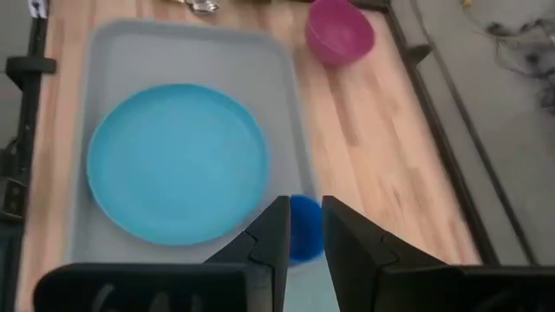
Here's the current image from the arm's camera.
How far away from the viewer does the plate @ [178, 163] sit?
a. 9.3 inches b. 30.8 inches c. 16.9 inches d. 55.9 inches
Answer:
c. 16.9 inches
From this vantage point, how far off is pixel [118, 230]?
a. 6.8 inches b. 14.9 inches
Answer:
b. 14.9 inches
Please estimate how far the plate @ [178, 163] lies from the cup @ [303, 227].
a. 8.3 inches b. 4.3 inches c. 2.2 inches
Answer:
a. 8.3 inches
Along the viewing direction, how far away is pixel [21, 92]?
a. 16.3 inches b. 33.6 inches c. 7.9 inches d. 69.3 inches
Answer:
a. 16.3 inches
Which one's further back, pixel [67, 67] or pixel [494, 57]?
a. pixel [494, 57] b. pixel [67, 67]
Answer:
a. pixel [494, 57]
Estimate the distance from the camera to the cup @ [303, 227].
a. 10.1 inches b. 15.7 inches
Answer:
b. 15.7 inches
